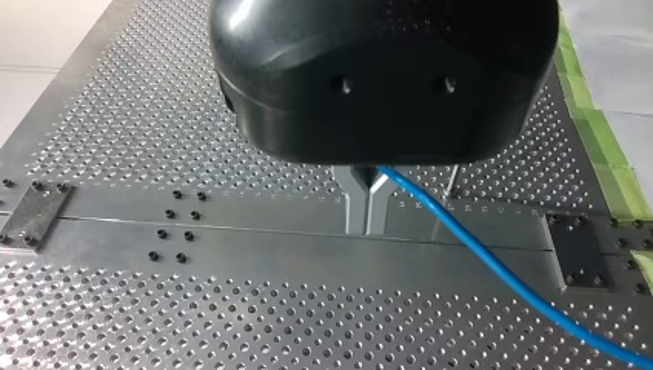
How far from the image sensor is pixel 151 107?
68.5 centimetres

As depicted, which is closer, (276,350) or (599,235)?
(276,350)

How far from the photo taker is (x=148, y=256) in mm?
514

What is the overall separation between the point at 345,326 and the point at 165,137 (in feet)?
1.20

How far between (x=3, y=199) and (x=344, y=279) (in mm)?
422

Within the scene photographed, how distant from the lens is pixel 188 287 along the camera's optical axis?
494mm

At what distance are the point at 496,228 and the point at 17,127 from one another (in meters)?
0.65

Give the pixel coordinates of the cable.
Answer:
(493, 267)

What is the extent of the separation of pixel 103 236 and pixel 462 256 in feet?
1.33

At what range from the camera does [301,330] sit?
1.527ft

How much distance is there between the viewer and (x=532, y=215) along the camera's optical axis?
568 mm

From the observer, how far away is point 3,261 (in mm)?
510

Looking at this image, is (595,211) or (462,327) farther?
(595,211)

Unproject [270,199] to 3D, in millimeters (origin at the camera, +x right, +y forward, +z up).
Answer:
(-76, 575, 0)

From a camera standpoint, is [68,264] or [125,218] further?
[125,218]

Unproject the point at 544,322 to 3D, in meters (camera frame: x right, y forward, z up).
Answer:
(0.216, 0.477, -0.125)

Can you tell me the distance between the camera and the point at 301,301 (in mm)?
486

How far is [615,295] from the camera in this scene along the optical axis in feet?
1.64
